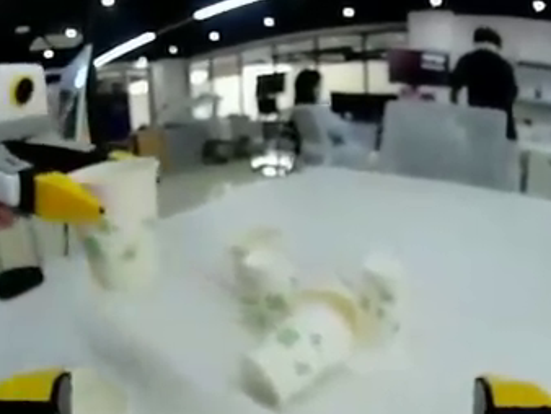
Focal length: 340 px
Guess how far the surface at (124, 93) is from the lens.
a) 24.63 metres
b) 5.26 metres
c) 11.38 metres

b) 5.26 metres

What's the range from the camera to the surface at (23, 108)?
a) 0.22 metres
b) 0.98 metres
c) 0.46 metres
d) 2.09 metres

a) 0.22 metres

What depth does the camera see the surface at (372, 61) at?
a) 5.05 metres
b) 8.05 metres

a) 5.05 metres

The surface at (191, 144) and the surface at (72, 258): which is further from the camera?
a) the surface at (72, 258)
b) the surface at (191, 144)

b) the surface at (191, 144)

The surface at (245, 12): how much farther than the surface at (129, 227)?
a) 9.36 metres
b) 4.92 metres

b) 4.92 metres

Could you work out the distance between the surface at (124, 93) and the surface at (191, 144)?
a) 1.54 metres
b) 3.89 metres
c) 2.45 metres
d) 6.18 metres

a) 1.54 metres

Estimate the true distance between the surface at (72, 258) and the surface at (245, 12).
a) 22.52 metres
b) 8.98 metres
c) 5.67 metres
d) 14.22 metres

c) 5.67 metres

